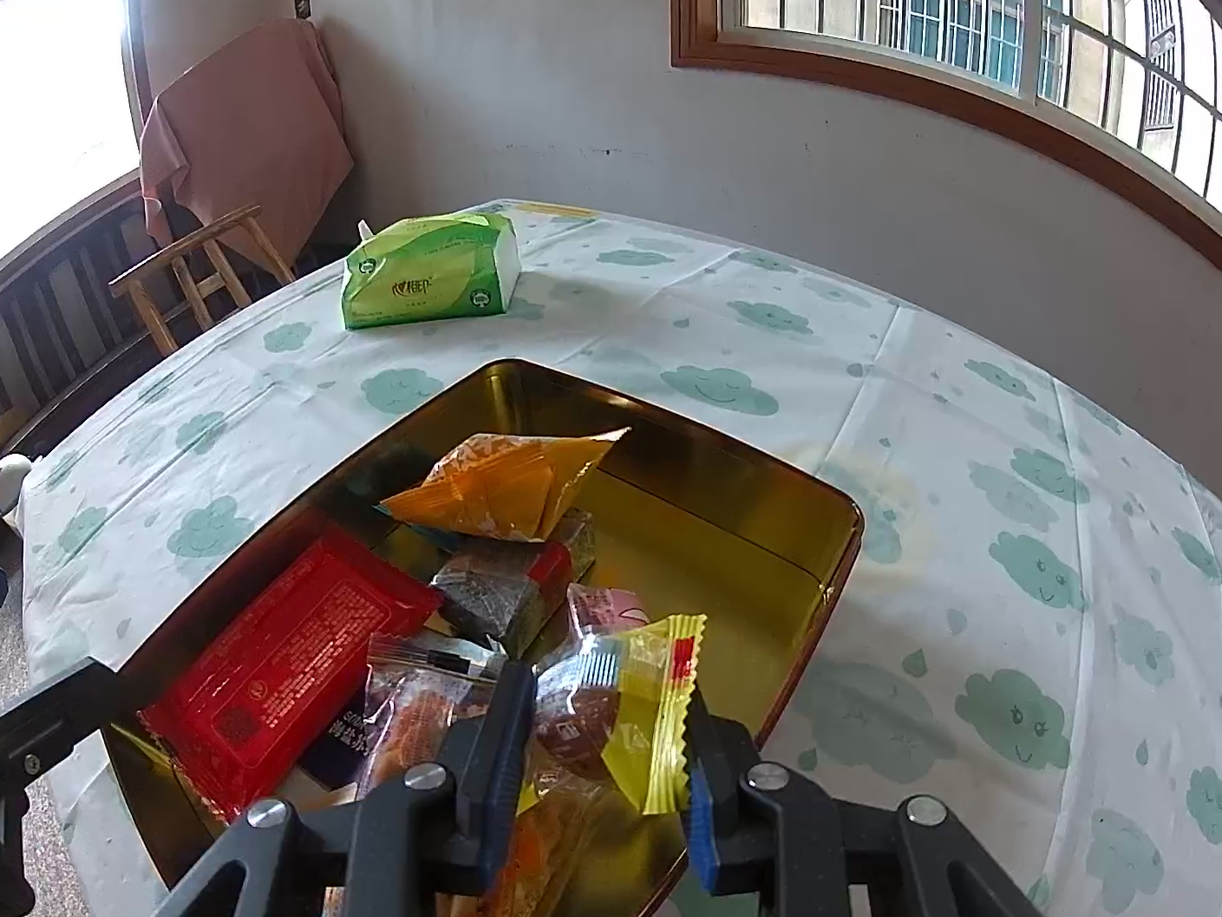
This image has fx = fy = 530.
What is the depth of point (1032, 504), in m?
0.23
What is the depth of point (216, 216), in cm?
137.9
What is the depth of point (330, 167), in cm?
158.3
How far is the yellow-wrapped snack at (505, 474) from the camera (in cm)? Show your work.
Physical size ≈ 3.6 cm
Endpoints: (504, 434), (508, 538)
Size in the image = sqrt((508 - 504)^2 + (538 - 434)^2) = 104 px
Distance = focal length * physical size / size in the image = 530 * 3.6 / 104 = 18.3 cm
